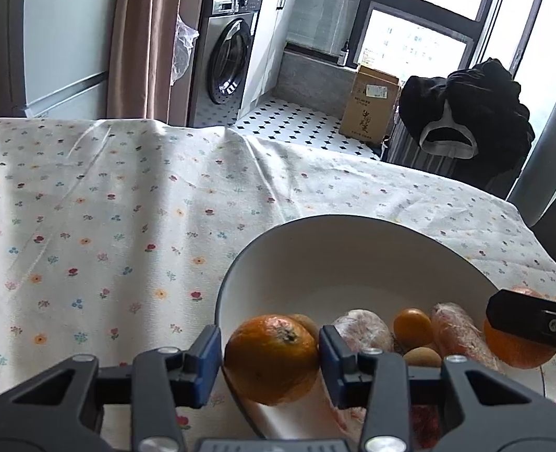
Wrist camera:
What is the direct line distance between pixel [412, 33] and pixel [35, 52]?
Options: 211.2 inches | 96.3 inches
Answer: 96.3 inches
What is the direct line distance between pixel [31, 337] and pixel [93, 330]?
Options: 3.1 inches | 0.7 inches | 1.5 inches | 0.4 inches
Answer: 1.5 inches
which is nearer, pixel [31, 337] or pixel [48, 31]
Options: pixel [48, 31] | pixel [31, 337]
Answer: pixel [31, 337]
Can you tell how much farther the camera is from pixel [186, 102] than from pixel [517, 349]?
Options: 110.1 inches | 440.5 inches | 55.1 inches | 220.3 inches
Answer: 55.1 inches
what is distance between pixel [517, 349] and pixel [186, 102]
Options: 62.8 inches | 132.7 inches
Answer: 62.8 inches
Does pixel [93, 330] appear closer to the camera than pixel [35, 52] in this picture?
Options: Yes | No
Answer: Yes
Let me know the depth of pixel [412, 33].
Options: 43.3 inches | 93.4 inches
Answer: 93.4 inches
